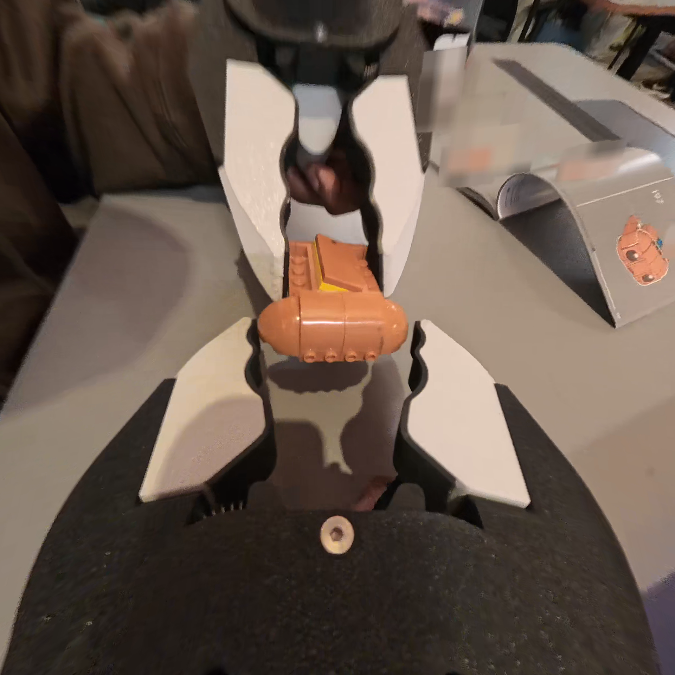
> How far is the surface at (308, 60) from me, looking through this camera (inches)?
Approx. 4.6 in
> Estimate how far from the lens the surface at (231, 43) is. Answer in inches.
Approx. 4.3 in
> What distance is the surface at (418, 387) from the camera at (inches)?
Approx. 3.5 in
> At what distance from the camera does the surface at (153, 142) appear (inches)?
Approx. 9.0 in
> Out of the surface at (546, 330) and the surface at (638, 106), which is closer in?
The surface at (546, 330)
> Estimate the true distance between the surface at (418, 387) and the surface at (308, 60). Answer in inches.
Approx. 5.5 in
